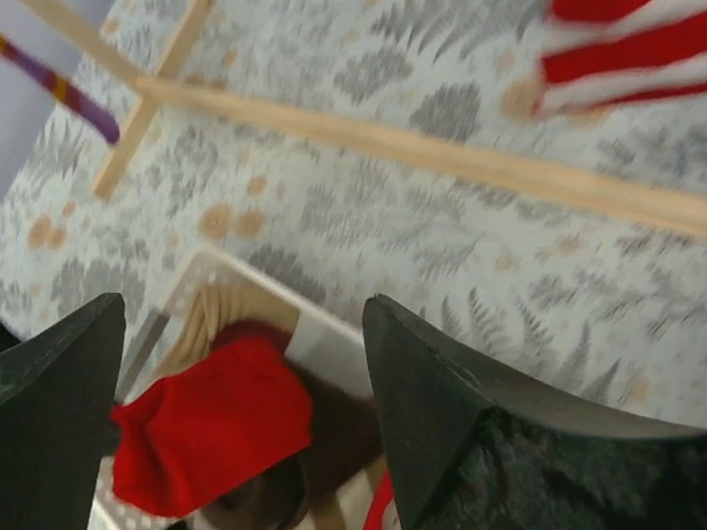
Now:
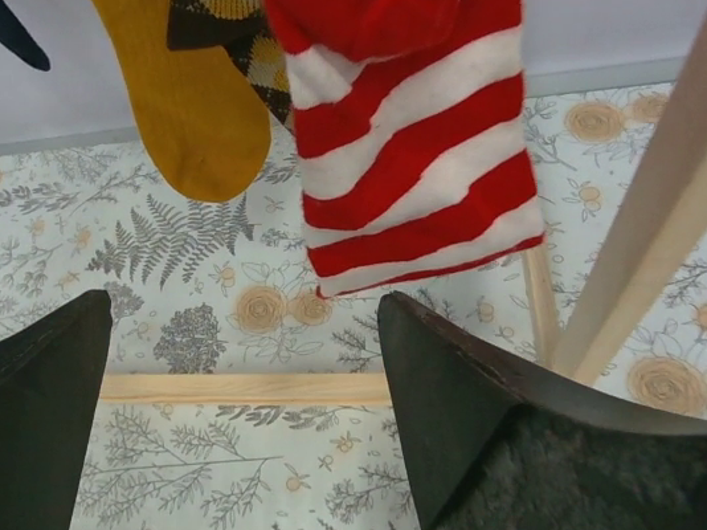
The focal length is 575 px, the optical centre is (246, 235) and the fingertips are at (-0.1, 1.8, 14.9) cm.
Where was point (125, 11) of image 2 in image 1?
out of view
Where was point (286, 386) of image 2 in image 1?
[527, 177]
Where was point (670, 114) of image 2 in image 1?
out of view
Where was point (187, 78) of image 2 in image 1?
out of view
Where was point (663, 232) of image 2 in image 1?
out of view
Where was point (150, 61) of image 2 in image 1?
out of view
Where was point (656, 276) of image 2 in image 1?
out of view
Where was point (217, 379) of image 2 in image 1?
[463, 154]
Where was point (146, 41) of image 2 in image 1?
out of view
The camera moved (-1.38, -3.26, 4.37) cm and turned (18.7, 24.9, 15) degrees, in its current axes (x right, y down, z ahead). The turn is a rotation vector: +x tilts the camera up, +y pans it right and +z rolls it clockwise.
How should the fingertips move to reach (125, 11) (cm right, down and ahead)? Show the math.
Match in image 1: out of view, so can't triangulate
Depth by eye ≈ 22.9 cm
Right of the camera = (x - centre x) * depth / focal length = (125 - 246) * 22.9 / 575 = -4.8 cm
Down from the camera = (y - centre y) * depth / focal length = (11 - 235) * 22.9 / 575 = -8.9 cm
Offset = (right, down, depth) - fingertips = (-4.8, -8.9, 22.9) - (-0.1, 1.8, 14.9) = (-4.7, -10.7, 8.0) cm
Is that point where the fingertips would close? no
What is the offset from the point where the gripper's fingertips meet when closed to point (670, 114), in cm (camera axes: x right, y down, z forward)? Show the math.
Match in image 1: out of view, so can't triangulate
Depth by eye ≈ 14.2 cm
Right of the camera = (x - centre x) * depth / focal length = (670 - 246) * 14.2 / 575 = 10.5 cm
Down from the camera = (y - centre y) * depth / focal length = (114 - 235) * 14.2 / 575 = -3.0 cm
Offset = (right, down, depth) - fingertips = (10.5, -3.0, 14.2) - (-0.1, 1.8, 14.9) = (10.6, -4.8, -0.7) cm
Is that point where the fingertips would close? no
